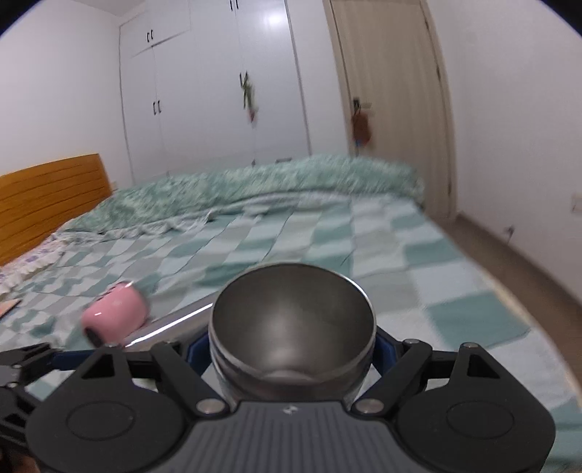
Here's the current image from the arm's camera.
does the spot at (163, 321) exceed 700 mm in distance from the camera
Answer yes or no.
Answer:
no
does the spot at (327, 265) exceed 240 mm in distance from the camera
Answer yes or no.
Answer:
yes
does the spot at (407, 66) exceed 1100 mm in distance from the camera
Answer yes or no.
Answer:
yes
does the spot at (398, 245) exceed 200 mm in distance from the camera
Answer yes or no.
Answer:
yes
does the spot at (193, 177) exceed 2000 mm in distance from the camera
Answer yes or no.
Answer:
no
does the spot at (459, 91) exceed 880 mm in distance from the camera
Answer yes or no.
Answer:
yes
